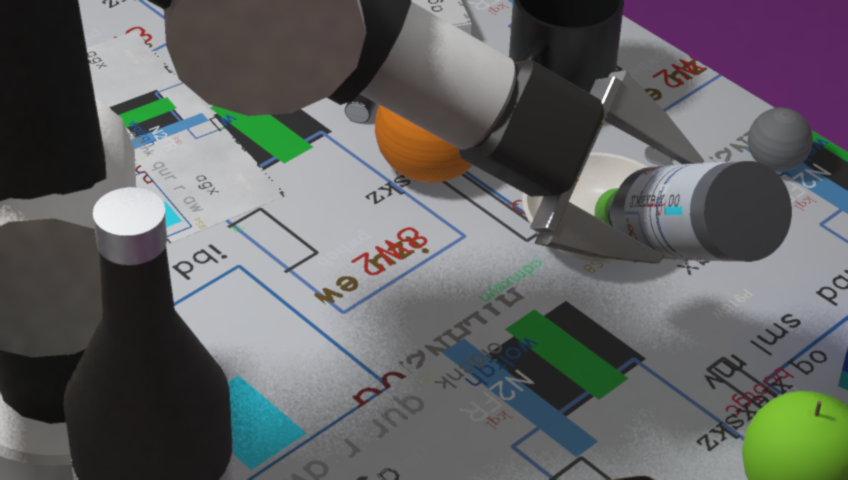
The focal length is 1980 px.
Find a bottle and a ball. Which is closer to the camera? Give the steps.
Bottle: at (702, 210), depth ≈ 102.6 cm
Ball: at (780, 139), depth ≈ 129.8 cm
Compare the depths: 102.6 < 129.8
Answer: bottle
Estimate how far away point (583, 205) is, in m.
1.29
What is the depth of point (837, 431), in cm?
107.3
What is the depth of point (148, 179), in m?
1.30
